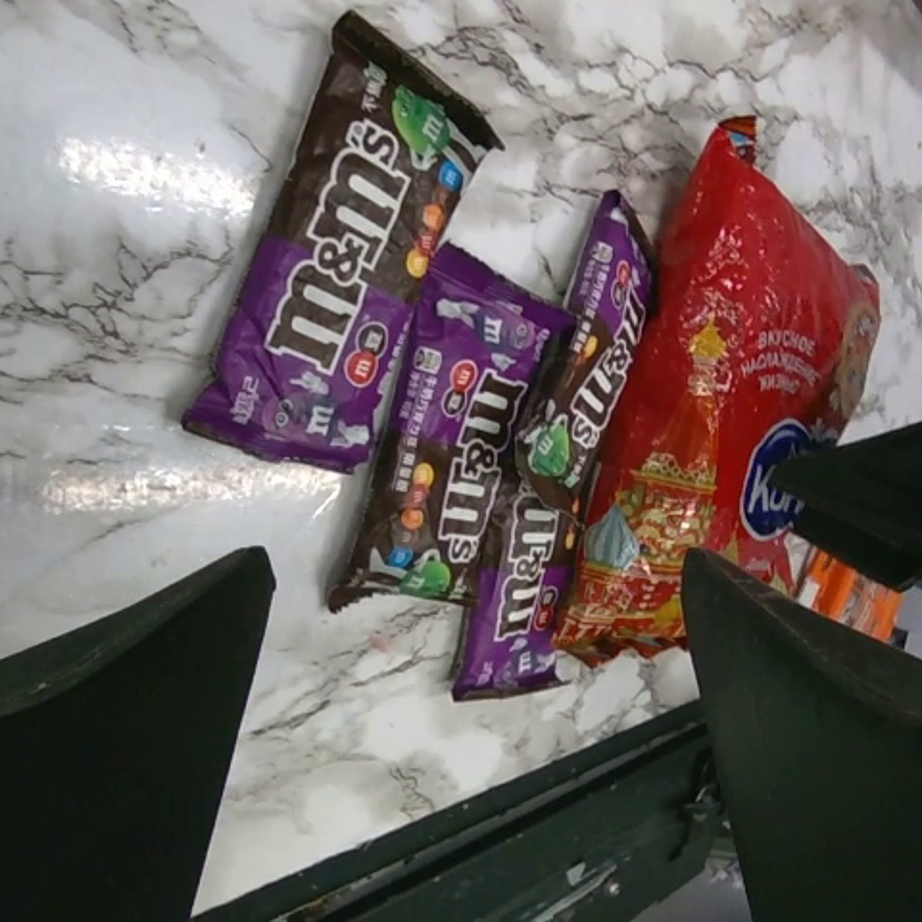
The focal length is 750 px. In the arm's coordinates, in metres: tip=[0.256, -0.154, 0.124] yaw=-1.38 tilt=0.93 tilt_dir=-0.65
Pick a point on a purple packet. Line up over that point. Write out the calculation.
Purple packet: at (481, 335)
Where the gripper would land: (221, 453)
Offset right in the picture ~ 0.090 m
Offset up in the picture ~ 0.028 m
Picture right, in the arm's axes = (cos(yaw), sin(yaw)) = (cos(-1.38), sin(-1.38)) = (0.190, -0.982)
Picture up, in the arm's axes = (-sin(yaw), cos(yaw)) = (0.982, 0.190)
Move = offset right * picture right + offset up * picture up = 0.090 * (0.190, -0.982) + 0.028 * (0.982, 0.190) = (0.045, -0.083) m
New position = tip + move = (0.256, -0.154) + (0.045, -0.083) = (0.301, -0.237) m
Distance to move = sqrt(0.045**2 + (-0.083)**2) = 0.094 m
Lined up already (within 0.02 m)? 0.094 >= 0.02, so no
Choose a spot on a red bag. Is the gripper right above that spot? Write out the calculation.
Red bag: at (750, 373)
Where the gripper would land: (221, 453)
Offset right in the picture ~ 0.218 m
Offset up in the picture ~ 0.003 m
Picture right, in the arm's axes = (cos(yaw), sin(yaw)) = (cos(-1.38), sin(-1.38)) = (0.190, -0.982)
Picture up, in the arm's axes = (-sin(yaw), cos(yaw)) = (0.982, 0.190)
Move = offset right * picture right + offset up * picture up = 0.218 * (0.190, -0.982) + 0.003 * (0.982, 0.190) = (0.044, -0.214) m
New position = tip + move = (0.256, -0.154) + (0.044, -0.214) = (0.300, -0.368) m
Distance to move = sqrt(0.044**2 + (-0.214)**2) = 0.218 m
Lined up (within 0.02 m)? 0.218 >= 0.02, so no
